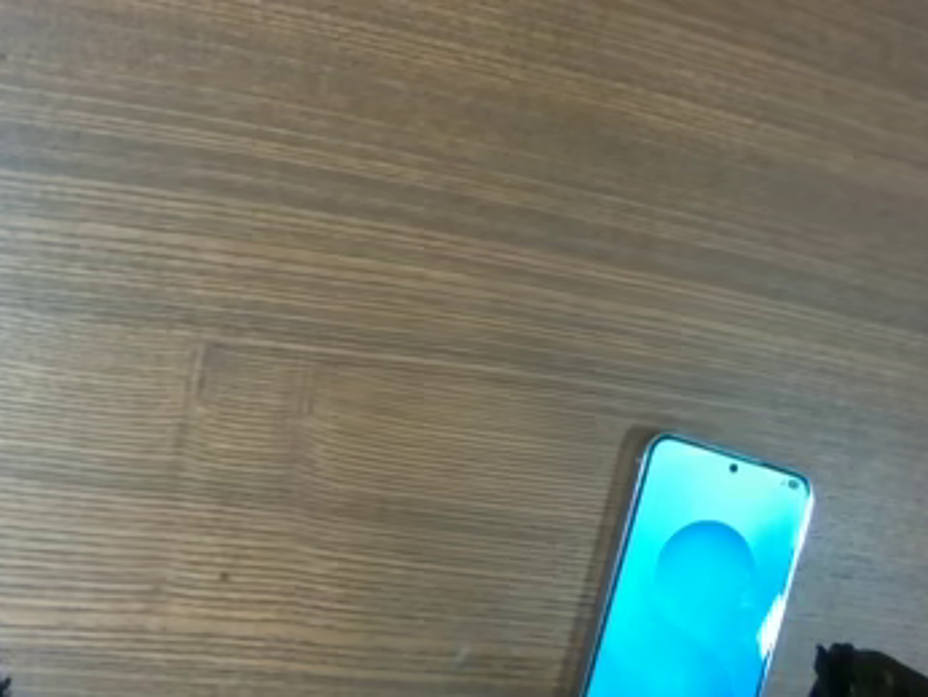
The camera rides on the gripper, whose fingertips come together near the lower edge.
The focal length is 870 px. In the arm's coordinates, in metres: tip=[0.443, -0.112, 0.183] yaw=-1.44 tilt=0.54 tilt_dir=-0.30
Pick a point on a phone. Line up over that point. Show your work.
Phone: at (720, 513)
Going straight down, the gripper lands at: (279, 500)
Error right in the picture ≈ 0.157 m
Error up in the picture ≈ -0.007 m
Picture right, in the arm's axes = (cos(yaw), sin(yaw)) = (cos(-1.44), sin(-1.44)) = (0.130, -0.991)
Picture up, in the arm's axes = (-sin(yaw), cos(yaw)) = (0.991, 0.130)
Move = error right × picture right + error up × picture up = 0.157 × (0.130, -0.991) + (-0.007) × (0.991, 0.130) = (0.013, -0.156) m
Goal = tip + move = (0.443, -0.112) + (0.013, -0.156) = (0.456, -0.268) m
Distance to move = √(0.013² + (-0.156)²) = 0.157 m
Lined up before the move (within 0.02 m)? 0.157 ≥ 0.02, so no
